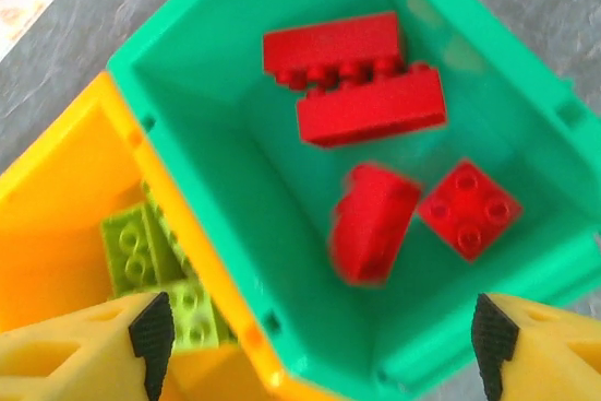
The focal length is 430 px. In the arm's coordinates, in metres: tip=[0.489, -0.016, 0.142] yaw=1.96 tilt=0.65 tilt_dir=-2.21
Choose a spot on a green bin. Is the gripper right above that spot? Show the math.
Green bin: pixel (202, 113)
Where the gripper would land: (411, 248)
Error right in the image: about -0.088 m
Error up in the image: about 0.063 m
Image right, in the arm's axes = (cos(yaw), sin(yaw)) = (cos(1.96), sin(1.96)) = (-0.379, 0.925)
Image up, in the arm's axes = (-sin(yaw), cos(yaw)) = (-0.925, -0.379)
Move = error right * image right + error up * image up = -0.088 * (-0.379, 0.925) + 0.063 * (-0.925, -0.379) = (-0.025, -0.105) m
Target = tip + move = (0.489, -0.016) + (-0.025, -0.105) = (0.464, -0.121) m
Length of the move = sqrt((-0.025)^2 + (-0.105)^2) = 0.108 m
Lined up (within 0.02 m)? 0.108 >= 0.02, so no
